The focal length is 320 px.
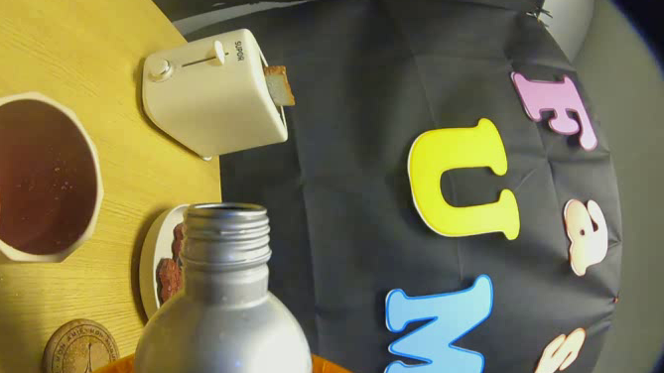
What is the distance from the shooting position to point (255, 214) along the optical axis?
0.091 m

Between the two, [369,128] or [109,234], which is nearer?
[109,234]

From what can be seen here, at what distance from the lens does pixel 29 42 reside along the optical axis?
0.548 feet

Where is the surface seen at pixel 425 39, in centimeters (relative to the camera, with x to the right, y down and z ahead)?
(32.7, -51.8, 88.7)

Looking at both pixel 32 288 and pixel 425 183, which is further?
pixel 425 183

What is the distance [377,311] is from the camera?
698 mm

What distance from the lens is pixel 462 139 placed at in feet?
2.667

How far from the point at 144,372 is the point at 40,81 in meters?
0.285

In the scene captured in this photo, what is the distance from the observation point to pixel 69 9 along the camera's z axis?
0.748ft

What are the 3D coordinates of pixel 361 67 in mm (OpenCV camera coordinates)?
(103, -369, 842)

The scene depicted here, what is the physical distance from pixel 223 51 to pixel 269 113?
11.5 cm

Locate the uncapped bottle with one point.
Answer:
(222,335)

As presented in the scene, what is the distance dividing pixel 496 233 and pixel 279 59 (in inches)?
30.17

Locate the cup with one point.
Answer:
(32, 177)

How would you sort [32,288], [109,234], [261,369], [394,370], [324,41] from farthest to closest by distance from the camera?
[324,41], [394,370], [109,234], [32,288], [261,369]

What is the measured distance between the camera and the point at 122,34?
34.8cm

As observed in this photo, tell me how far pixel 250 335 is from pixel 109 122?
331 millimetres

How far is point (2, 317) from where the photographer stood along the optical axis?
0.098 m

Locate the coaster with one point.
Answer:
(79,354)

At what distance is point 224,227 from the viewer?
0.085 meters
